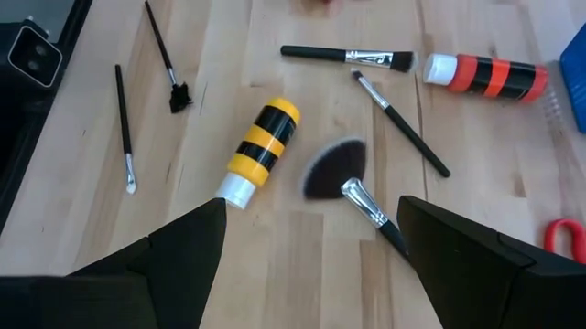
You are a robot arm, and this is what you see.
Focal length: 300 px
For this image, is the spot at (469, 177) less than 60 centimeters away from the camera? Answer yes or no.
yes
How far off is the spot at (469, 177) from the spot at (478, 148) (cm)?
3.1
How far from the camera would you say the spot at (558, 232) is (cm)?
24.4
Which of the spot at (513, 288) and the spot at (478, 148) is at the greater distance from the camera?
spot at (478, 148)
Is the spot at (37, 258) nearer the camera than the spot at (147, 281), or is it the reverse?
spot at (147, 281)
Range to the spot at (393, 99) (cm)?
29.2
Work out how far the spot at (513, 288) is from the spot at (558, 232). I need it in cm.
25.6
